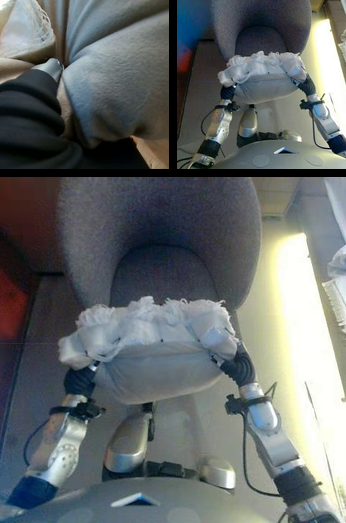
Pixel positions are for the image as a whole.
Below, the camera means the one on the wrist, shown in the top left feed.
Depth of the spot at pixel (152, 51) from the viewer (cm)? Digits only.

5.8

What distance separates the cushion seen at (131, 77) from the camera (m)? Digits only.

0.060

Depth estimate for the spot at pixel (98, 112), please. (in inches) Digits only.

2.5

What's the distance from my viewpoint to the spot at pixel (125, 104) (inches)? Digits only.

2.4

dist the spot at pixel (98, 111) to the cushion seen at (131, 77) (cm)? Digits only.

2.5

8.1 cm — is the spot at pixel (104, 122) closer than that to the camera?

yep

